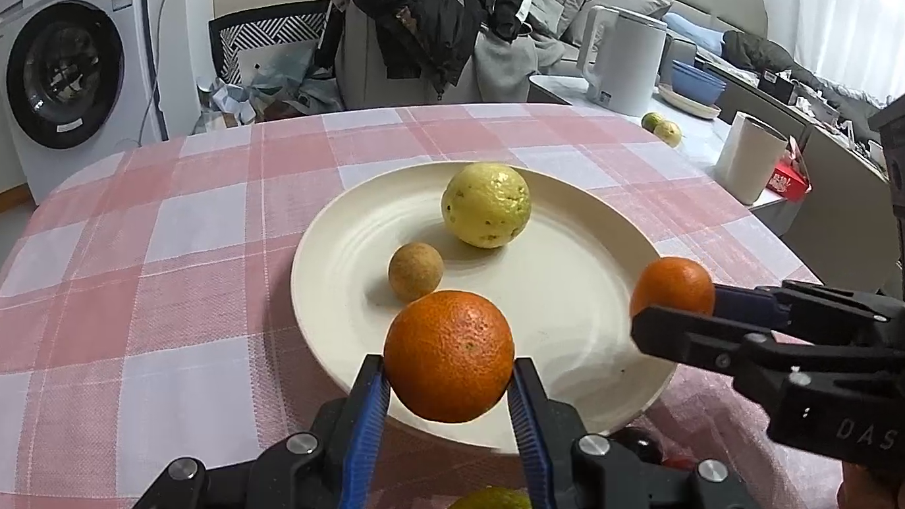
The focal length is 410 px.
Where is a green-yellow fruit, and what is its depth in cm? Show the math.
Position in the image: (486, 207)
Endpoints: (441, 205), (530, 205)
Size in the image = 530 − 441 = 89 px
Physical size ≈ 4.6 cm
Depth = focal length × physical size ÷ size in the image = 410 × 4.6 ÷ 89 = 21.2 cm
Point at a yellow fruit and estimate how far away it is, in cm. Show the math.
Position in the image: (417, 267)
Endpoints: (389, 282), (441, 257)
Size in the image = √((441 − 389)² + (282 − 257)²) = 58 px
Physical size ≈ 2.6 cm
Depth = focal length × physical size ÷ size in the image = 410 × 2.6 ÷ 58 = 18.4 cm
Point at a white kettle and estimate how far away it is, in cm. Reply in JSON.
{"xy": [622, 79], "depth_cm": 77.9}
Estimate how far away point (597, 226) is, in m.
0.241
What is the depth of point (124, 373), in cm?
13.7
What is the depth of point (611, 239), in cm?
23.5
